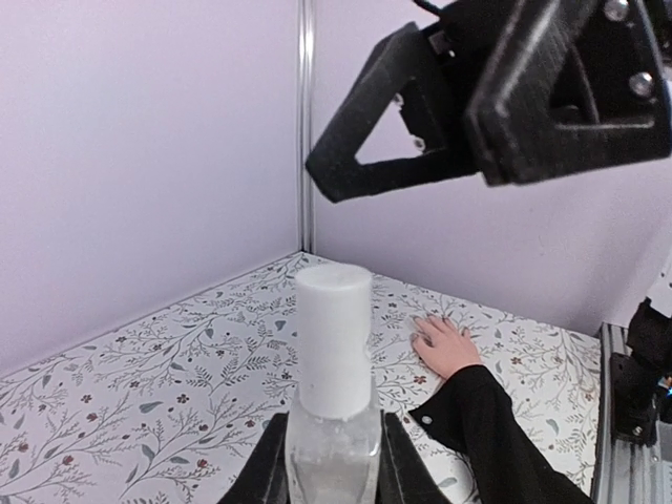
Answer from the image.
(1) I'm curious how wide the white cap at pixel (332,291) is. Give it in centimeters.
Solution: I'd estimate 1.3 cm.
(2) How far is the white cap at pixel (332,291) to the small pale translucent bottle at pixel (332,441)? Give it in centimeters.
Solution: Roughly 3.2 cm.
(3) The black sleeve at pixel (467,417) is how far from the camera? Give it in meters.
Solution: The black sleeve at pixel (467,417) sits about 0.343 m away.
